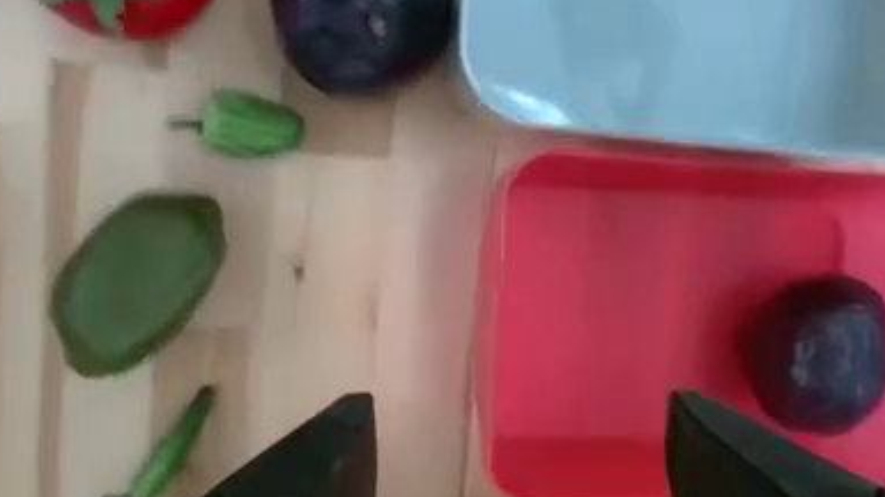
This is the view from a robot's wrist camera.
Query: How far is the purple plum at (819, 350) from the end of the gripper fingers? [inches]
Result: I'd put it at 8.7 inches.
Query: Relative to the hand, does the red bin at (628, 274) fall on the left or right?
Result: right
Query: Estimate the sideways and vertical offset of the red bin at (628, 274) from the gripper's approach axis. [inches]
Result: To line the gripper up with the red bin at (628, 274) in its own frame, it should move 2.6 inches right and 1.9 inches down.
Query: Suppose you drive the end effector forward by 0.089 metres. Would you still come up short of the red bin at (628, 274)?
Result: yep
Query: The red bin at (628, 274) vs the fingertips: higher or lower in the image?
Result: The red bin at (628, 274) is higher in the image.
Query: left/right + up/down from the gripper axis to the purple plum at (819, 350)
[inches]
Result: The gripper should go 5.1 inches right and 2.5 inches down.
